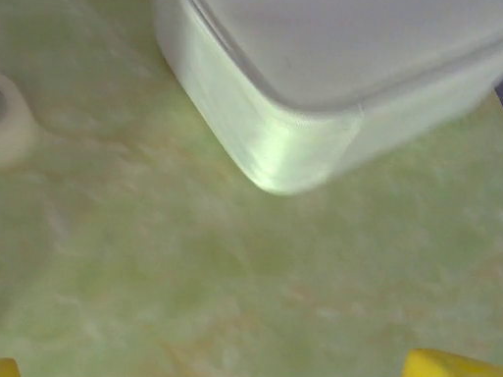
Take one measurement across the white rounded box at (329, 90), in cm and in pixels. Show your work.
Real size ≈ 25.5 cm
Endpoints: (185, 90), (490, 90)
Apparent size = 490 − 185 = 305 px
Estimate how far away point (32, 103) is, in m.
0.321
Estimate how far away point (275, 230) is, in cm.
28.9
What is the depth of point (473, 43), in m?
0.250
